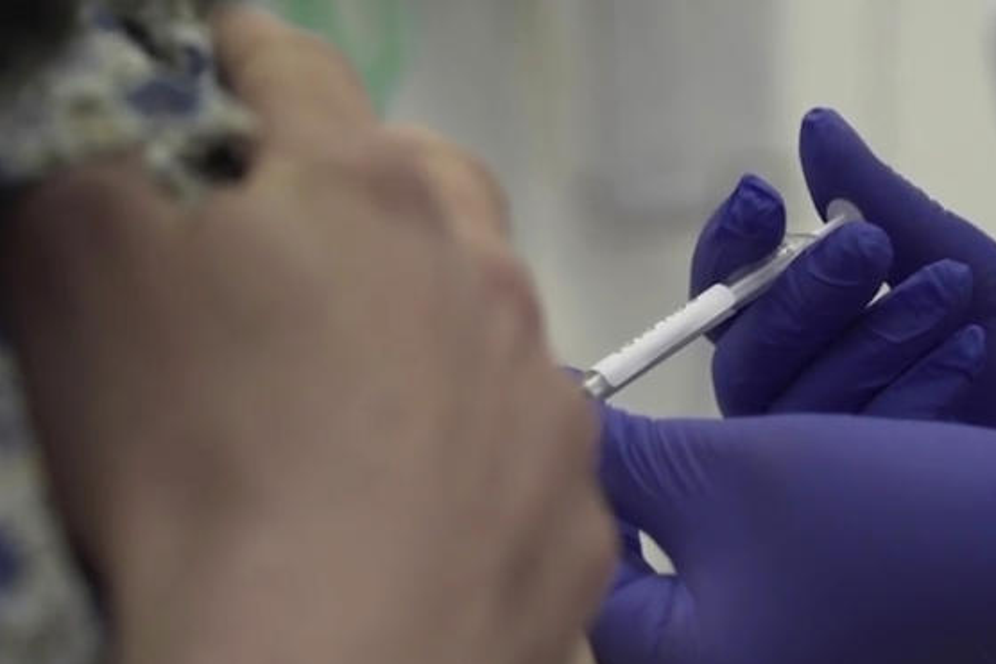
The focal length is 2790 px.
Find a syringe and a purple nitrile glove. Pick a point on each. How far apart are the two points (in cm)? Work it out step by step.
Syringe: at (706, 312), depth ~ 78.8 cm
Purple nitrile glove: at (894, 598), depth ~ 73.0 cm
Offset in the image plane ~ 9.1 cm
Depth offset = 78.8 - 73.0 = 5.8 cm
Straight-line distance = sqrt(offset in the image plane**2 + depth offset**2) = sqrt(9.1**2 + 5.8**2) = 10.8 cm
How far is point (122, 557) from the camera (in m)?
0.509
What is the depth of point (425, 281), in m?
0.527
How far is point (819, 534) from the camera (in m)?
0.739
